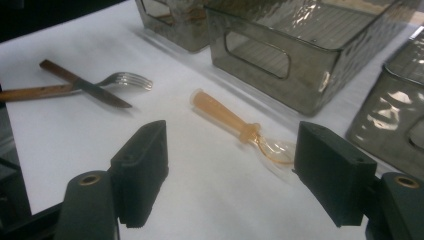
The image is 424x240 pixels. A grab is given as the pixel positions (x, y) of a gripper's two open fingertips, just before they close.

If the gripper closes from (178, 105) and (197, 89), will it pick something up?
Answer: No

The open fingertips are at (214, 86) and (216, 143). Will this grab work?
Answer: No

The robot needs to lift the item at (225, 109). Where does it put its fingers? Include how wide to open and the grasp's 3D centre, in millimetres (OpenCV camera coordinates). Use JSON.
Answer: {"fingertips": [[213, 126], [232, 106]], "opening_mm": 32, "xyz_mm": [12, -4, 226]}

